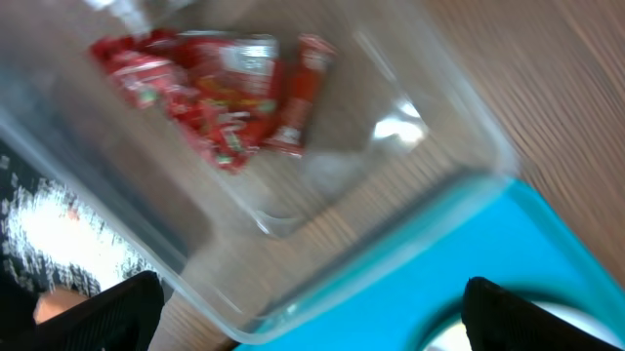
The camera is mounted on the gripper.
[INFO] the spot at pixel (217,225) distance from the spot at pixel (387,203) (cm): 14.8
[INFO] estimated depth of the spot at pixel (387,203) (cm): 25.9
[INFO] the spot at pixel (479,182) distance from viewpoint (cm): 24.5
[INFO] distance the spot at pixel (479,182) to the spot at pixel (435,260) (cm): 7.5
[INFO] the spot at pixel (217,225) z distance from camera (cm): 27.9
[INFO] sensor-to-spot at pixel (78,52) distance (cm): 24.0
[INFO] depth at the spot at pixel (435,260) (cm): 26.8
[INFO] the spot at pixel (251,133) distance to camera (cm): 21.9
